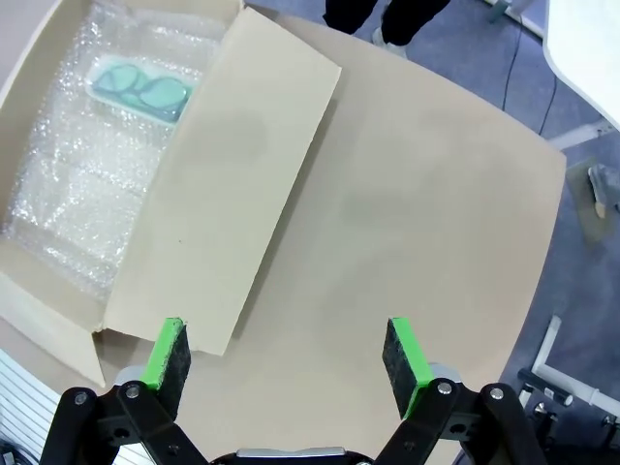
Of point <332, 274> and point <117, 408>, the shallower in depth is point <117, 408>.
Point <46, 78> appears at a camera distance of 13.0 inches.
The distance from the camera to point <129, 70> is 13.9 inches.
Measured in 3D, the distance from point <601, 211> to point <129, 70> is 75.6 inches.
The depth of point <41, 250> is 14.1 inches.
